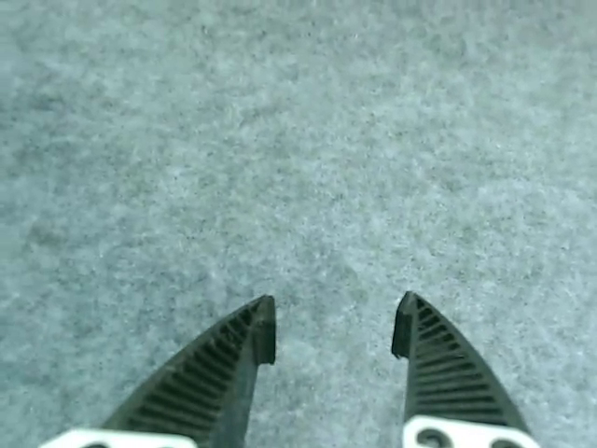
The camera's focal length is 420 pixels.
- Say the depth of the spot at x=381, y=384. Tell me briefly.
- Around 14.8 centimeters.
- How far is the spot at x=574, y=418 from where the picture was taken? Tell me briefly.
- About 15.3 centimeters.
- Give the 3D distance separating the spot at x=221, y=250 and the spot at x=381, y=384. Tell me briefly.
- approx 7.4 centimeters
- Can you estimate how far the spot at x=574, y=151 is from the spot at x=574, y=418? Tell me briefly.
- approx 10.9 centimeters
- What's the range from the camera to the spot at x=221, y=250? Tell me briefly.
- The depth is 15.4 centimeters.
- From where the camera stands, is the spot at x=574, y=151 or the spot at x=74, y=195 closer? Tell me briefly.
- Going with the spot at x=74, y=195.
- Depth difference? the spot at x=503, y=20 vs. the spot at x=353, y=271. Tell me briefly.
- Just about 4.2 centimeters.
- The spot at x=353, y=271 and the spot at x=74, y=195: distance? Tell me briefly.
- roughly 10.6 centimeters
